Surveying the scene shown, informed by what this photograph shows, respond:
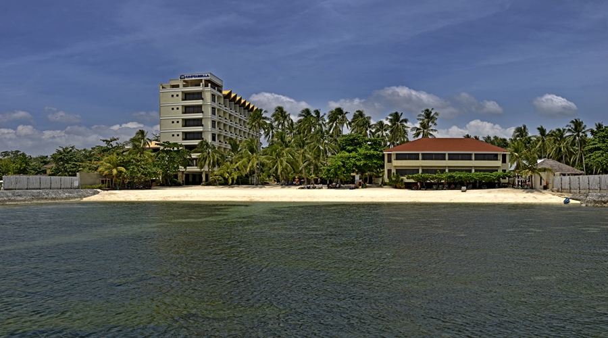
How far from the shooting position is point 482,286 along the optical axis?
13914 millimetres

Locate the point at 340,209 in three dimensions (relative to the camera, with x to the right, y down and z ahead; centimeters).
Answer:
(356, 395, 4291)

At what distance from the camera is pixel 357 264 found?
17344mm

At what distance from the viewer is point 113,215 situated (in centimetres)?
3878

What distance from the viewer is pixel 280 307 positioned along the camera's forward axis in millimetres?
11984

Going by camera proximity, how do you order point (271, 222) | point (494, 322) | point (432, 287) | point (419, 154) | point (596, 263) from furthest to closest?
point (419, 154) > point (271, 222) > point (596, 263) > point (432, 287) > point (494, 322)

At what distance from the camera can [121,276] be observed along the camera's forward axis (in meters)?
15.6

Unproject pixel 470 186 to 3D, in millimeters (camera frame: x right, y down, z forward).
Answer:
(25939, 2789, 69188)

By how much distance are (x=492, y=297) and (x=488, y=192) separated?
50041 millimetres

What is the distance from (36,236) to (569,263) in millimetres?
26923

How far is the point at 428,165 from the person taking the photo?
241 feet

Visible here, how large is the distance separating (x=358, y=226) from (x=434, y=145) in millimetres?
50354

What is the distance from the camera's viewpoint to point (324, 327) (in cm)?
1044

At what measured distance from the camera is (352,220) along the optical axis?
108ft

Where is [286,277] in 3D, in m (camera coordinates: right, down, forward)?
(-0.61, 3.72, 15.26)

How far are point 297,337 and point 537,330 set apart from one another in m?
5.48

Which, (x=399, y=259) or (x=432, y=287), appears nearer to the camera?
(x=432, y=287)

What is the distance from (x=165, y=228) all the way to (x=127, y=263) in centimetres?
1155

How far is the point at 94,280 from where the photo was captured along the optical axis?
15.1 meters

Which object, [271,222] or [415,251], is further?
[271,222]

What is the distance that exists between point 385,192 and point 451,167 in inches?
674

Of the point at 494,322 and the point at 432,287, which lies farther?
the point at 432,287

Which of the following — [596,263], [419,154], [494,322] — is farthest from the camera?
[419,154]
